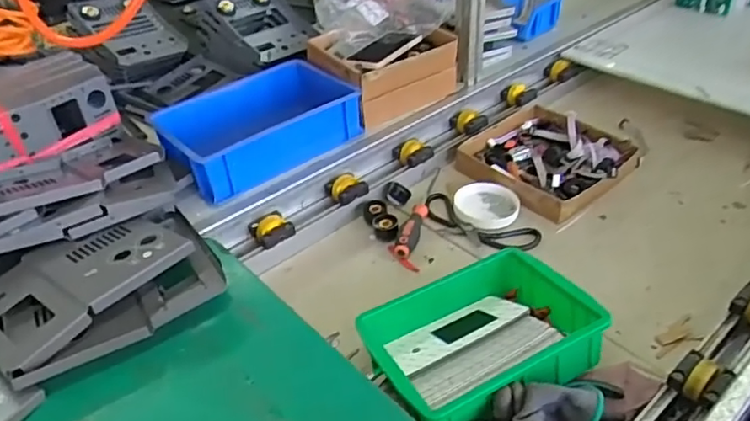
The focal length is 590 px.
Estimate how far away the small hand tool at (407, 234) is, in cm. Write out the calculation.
Opposite edges: (420, 203), (409, 270)
Physical size parallel to the image plane ≈ 10.2 cm
Apparent size = √((420 - 409)² + (270 - 203)²) = 68 px
Depth = focal length · physical size / apparent size = 590 · 10.2 / 68 = 88.5 cm
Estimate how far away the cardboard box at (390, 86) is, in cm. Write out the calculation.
Opposite edges: (307, 58), (457, 58)
Physical size parallel to the image plane ≈ 27.3 cm
Apparent size = 457 - 307 = 150 px
Depth = focal length · physical size / apparent size = 590 · 27.3 / 150 = 107.4 cm
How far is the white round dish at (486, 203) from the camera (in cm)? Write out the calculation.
Opposite edges: (453, 206), (520, 206)
Physical size parallel to the image plane ≈ 10.8 cm
Apparent size = 520 - 453 = 67 px
Depth = focal length · physical size / apparent size = 590 · 10.8 / 67 = 95.1 cm
